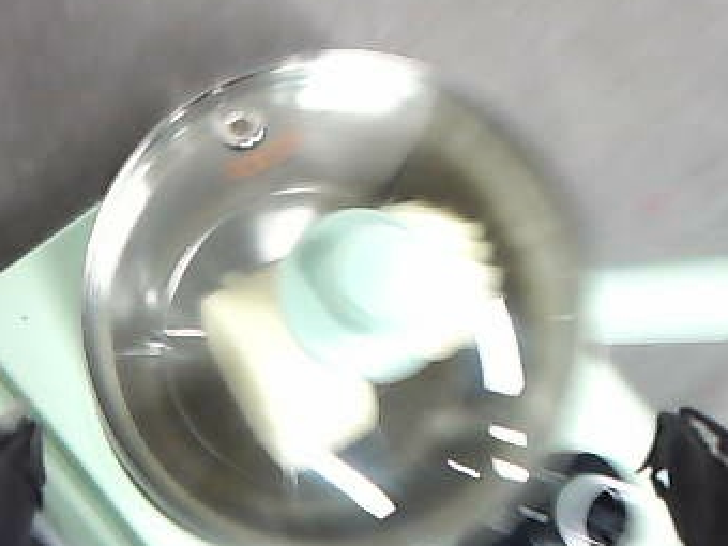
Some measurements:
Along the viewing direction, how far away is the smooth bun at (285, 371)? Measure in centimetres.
29.1
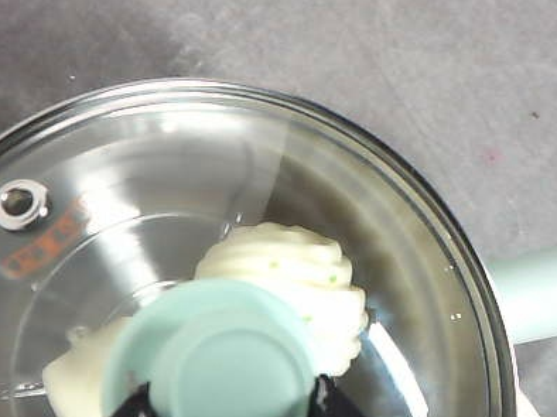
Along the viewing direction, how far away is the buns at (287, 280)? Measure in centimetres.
17.2
